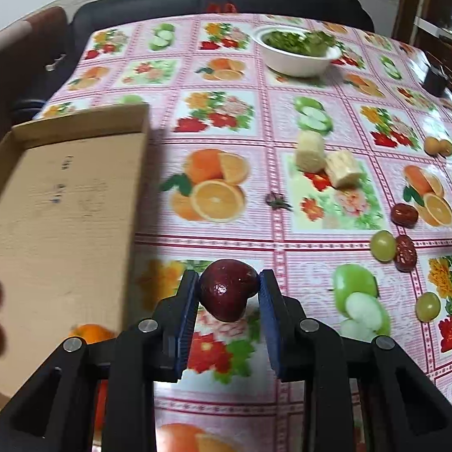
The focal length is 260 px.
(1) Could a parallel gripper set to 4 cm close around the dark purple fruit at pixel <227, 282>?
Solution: yep
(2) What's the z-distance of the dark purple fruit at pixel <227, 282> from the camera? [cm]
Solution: 10.8 cm.
